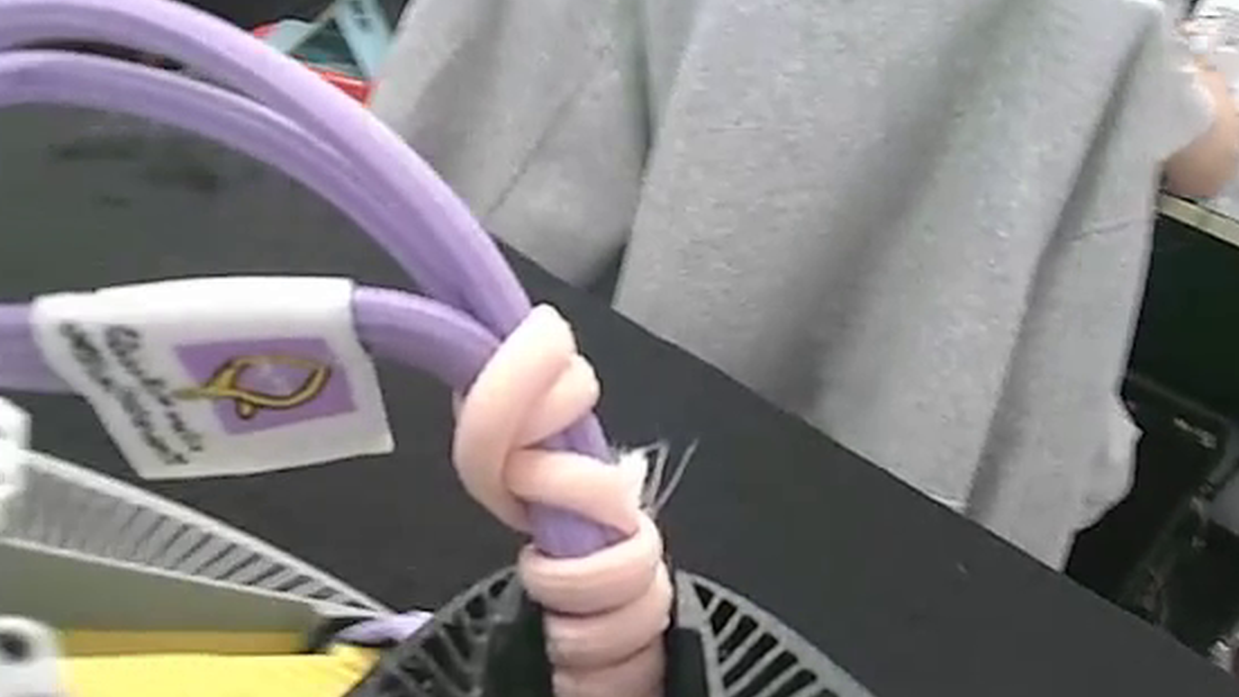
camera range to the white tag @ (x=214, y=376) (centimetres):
11.2
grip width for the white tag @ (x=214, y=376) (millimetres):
30
